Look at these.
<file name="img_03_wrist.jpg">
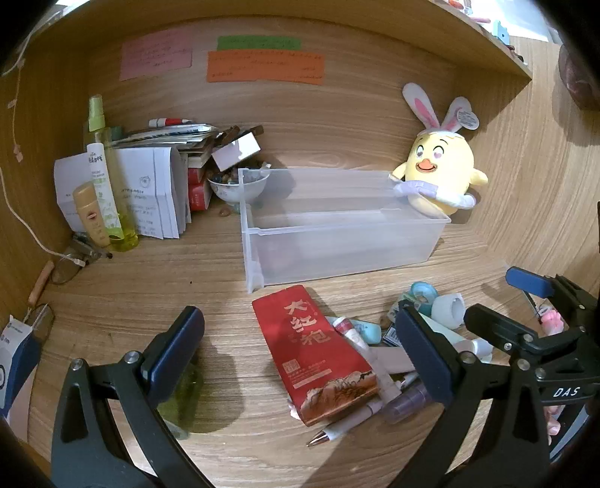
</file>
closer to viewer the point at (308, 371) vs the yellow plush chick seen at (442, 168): the point at (308, 371)
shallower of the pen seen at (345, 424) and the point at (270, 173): the pen seen at (345, 424)
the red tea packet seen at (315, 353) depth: 151 millimeters
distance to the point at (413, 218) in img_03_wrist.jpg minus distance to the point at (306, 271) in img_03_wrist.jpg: 87 millimeters
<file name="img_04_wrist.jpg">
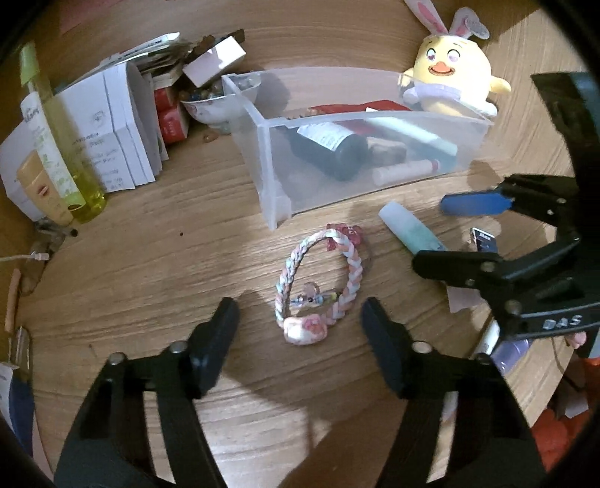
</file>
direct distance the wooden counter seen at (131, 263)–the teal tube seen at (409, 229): 204 millimeters
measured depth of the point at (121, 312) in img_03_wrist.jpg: 183 millimeters
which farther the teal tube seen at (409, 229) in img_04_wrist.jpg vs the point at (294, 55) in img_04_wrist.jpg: the point at (294, 55) in img_04_wrist.jpg
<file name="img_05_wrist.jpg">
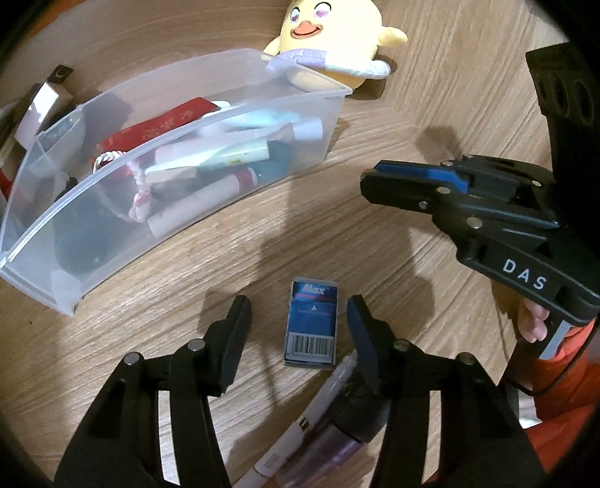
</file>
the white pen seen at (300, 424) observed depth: 87 millimeters
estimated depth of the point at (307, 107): 130 millimeters
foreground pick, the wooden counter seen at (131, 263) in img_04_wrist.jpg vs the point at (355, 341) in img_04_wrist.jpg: the point at (355, 341) in img_04_wrist.jpg
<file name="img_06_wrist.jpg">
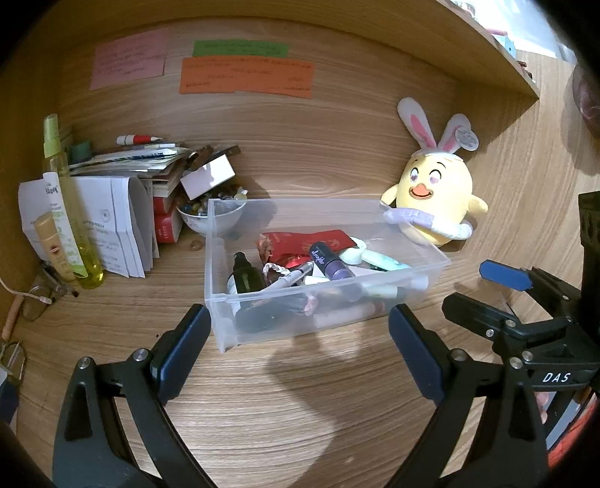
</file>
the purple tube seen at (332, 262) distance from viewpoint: 241 millimeters
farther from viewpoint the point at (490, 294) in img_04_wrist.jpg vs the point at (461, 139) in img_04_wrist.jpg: the point at (461, 139) in img_04_wrist.jpg
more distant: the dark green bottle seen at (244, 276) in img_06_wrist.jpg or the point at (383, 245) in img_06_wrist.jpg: the point at (383, 245) in img_06_wrist.jpg
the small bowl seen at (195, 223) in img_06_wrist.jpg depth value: 289 millimeters
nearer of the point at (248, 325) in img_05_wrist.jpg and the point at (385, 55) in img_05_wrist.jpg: the point at (248, 325) in img_05_wrist.jpg
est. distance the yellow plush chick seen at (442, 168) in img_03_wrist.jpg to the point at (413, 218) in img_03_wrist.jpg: 123 millimeters
